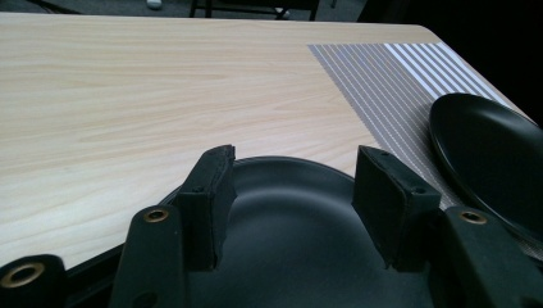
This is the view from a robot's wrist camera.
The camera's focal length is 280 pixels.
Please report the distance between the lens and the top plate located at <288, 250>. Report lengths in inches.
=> 7.7 in.
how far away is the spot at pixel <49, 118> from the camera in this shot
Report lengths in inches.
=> 8.8 in.
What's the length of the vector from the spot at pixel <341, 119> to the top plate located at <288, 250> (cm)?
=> 17.5 cm.
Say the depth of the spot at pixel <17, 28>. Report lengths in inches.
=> 10.7 in.
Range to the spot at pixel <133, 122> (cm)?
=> 24.3 cm.
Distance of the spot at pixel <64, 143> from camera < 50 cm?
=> Yep.
